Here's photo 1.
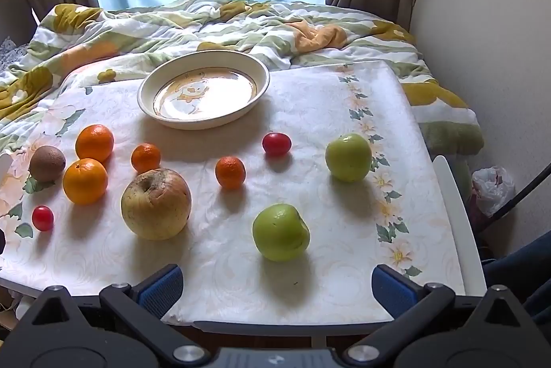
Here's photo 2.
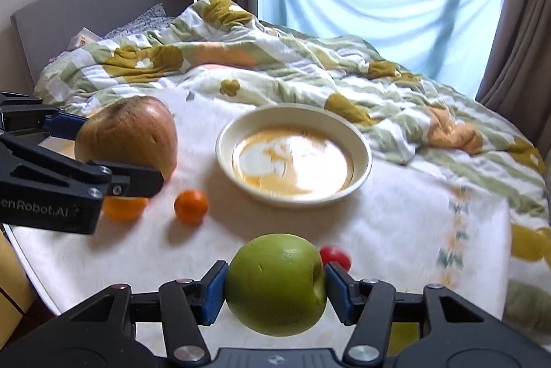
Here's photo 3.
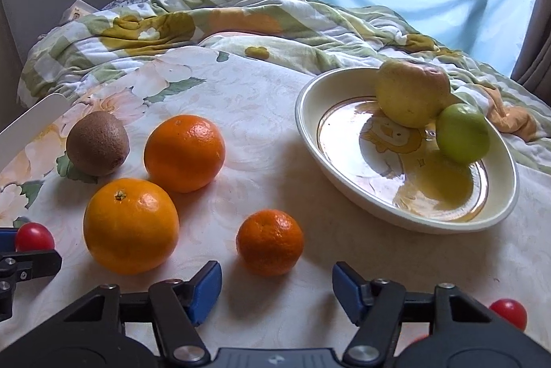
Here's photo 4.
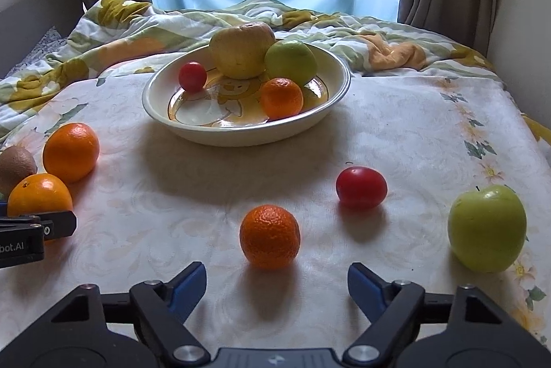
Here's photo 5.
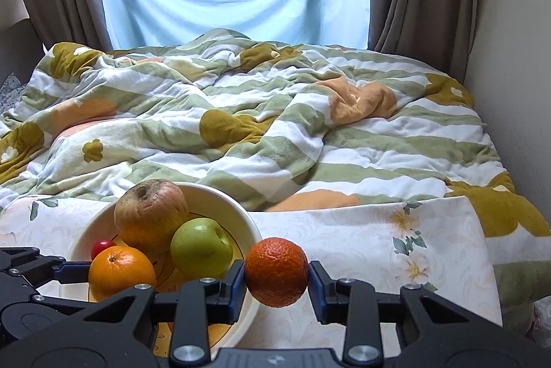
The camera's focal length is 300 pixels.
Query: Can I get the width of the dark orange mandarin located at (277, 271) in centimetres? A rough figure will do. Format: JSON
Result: {"estimate_cm": 3}
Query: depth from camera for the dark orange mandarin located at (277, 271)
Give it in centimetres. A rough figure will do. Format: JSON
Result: {"estimate_cm": 12}
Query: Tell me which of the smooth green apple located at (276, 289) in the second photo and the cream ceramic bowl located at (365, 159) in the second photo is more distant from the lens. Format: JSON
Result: {"estimate": "cream ceramic bowl"}
